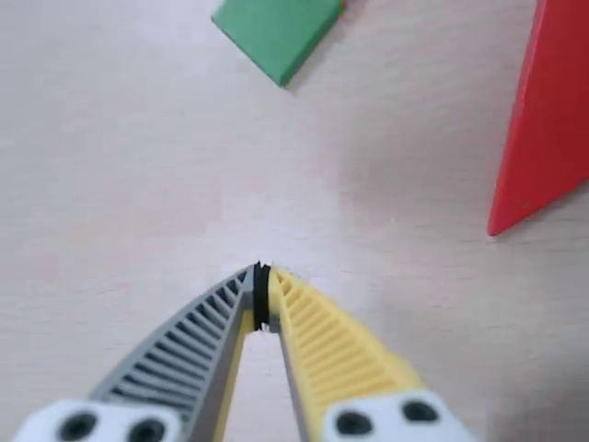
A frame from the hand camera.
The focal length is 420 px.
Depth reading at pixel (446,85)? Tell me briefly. 14.4 cm.
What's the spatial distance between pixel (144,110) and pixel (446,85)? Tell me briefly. Roughly 11.9 cm.
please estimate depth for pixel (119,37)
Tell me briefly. Somewhere near 17.3 cm.
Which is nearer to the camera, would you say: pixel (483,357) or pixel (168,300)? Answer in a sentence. Pixel (483,357) is nearer the lens.
